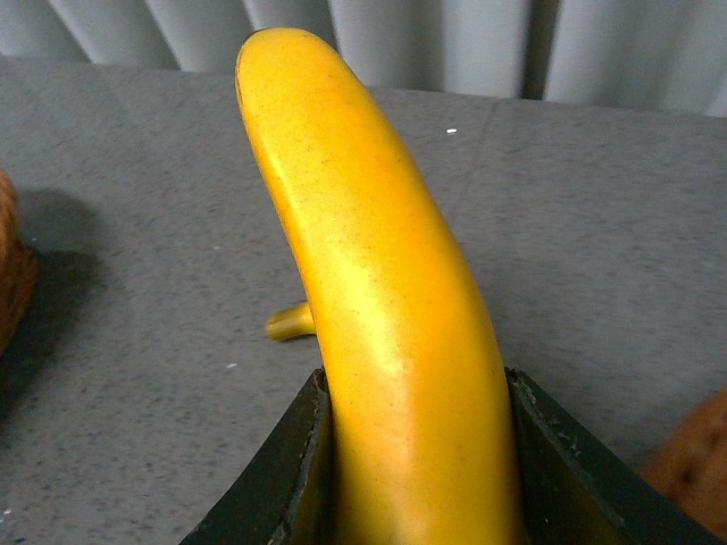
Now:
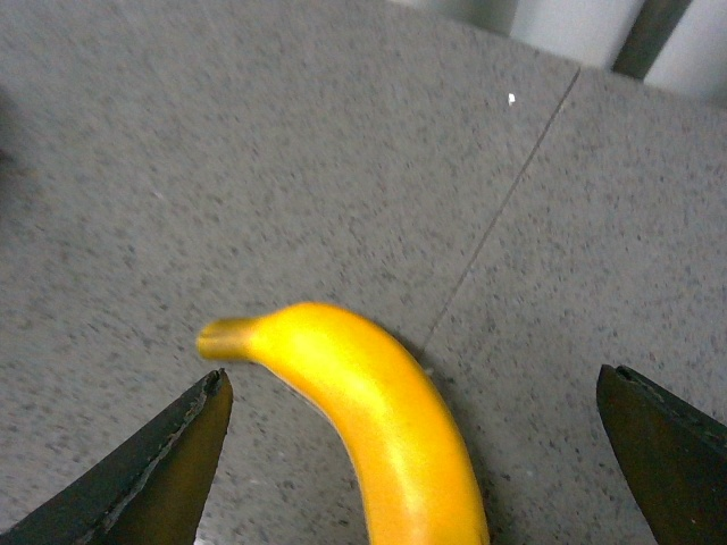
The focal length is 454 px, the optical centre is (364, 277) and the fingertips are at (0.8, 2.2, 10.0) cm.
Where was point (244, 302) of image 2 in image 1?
[292, 302]
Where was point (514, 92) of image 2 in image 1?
[451, 127]
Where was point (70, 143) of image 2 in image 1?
[145, 228]
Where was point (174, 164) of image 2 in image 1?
[222, 225]
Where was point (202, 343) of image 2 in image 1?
[270, 329]
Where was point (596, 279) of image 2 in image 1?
[534, 235]
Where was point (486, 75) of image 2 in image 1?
[430, 120]
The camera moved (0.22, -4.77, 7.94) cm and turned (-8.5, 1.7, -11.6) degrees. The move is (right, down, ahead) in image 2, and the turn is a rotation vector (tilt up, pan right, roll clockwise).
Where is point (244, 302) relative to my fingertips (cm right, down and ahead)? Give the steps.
Match in image 1: (292, 302)
Lens distortion: small
Without the rotation = (292, 302) rotated by (8.5, -1.7, 11.6) degrees = (281, 218)
Disparity in y = 218 − 302 = -84 px
Pixels from centre = 218 − 277 = -59 px
Depth = (focal length × move down − pixels from centre × move ahead) / disparity = (454 × (-4.77) − (-59) × 7.94) / (-84) = (-2165.58 − (-468.46)) / (-84) = -1697.12 / (-84) = 20.2 cm
Right of the camera = (x − centre x) × depth / focal length = (244 − 364) × 20.2 / 454 = -5.3 cm
Down from the camera = (y − centre y) × depth / focal length = (302 − 277) × 20.2 / 454 = 1.1 cm
Offset = (right, down, depth) − fingertips = (-5.3, 1.1, 20.2) − (0.8, 2.2, 10.0) = (-6.1, -1.1, 10.2) cm
Between the fingers? no
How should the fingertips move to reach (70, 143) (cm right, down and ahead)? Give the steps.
Match in image 1: (145, 228)
Lens distortion: small
Without the rotation = (145, 228) rotated by (8.5, -1.7, 11.6) degrees = (142, 110)
Disparity in x = 142 − 70 = 72 px
Pixels from centre = 142 − 364 = -222 px
Depth = (focal length × move right − pixels from centre × move ahead) / disparity = (454 × 0.22 − (-222) × 7.94) / 72 = (99.88 − (-1762.68)) / 72 = 1862.56 / 72 = 25.9 cm
Right of the camera ≈ -17.0 cm
Down from the camera ≈ -7.7 cm
Offset = (right, down, depth) − fingertips = (-17.0, -7.7, 25.9) − (0.8, 2.2, 10.0) = (-17.8, -9.9, 15.9) cm
Between the fingers? no
